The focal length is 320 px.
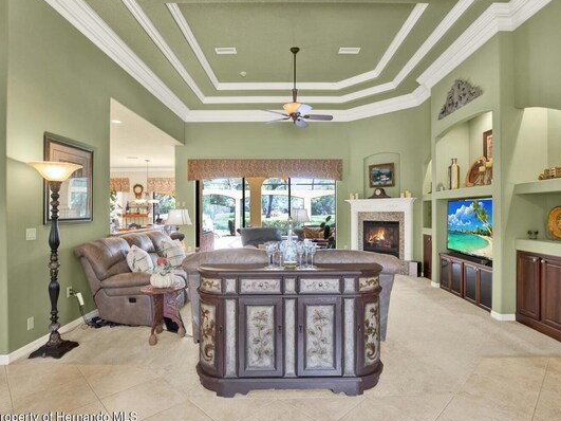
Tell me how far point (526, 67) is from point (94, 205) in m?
5.56

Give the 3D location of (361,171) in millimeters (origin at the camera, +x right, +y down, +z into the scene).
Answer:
(1936, -915, 7536)

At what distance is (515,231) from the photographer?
3834mm

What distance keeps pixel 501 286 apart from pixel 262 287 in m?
3.27

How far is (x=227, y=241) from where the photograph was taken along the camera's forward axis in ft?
29.8

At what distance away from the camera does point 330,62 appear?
5.52 metres

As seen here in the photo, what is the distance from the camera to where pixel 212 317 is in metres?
2.36

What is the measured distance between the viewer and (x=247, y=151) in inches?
304

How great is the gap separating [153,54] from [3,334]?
3946 mm

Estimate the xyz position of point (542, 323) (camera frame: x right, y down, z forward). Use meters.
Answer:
(2.90, 1.24, 3.46)

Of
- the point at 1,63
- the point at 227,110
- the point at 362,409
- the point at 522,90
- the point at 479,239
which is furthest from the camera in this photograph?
the point at 227,110

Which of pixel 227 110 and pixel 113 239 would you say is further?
pixel 227 110

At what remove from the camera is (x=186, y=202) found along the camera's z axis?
7807 mm

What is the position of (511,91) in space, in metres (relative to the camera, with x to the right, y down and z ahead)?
(2.83, -1.45, 3.84)

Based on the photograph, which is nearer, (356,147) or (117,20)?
(117,20)

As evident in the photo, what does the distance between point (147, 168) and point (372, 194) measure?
9.63 meters

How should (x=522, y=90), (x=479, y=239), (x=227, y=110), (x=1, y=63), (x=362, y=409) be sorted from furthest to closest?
1. (x=227, y=110)
2. (x=479, y=239)
3. (x=522, y=90)
4. (x=1, y=63)
5. (x=362, y=409)

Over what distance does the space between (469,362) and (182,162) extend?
22.7 feet

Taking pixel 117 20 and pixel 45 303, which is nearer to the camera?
pixel 45 303

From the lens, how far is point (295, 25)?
173 inches

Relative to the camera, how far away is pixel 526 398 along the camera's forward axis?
7.45 feet

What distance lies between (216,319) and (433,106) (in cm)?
519

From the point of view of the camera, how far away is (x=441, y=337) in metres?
3.39
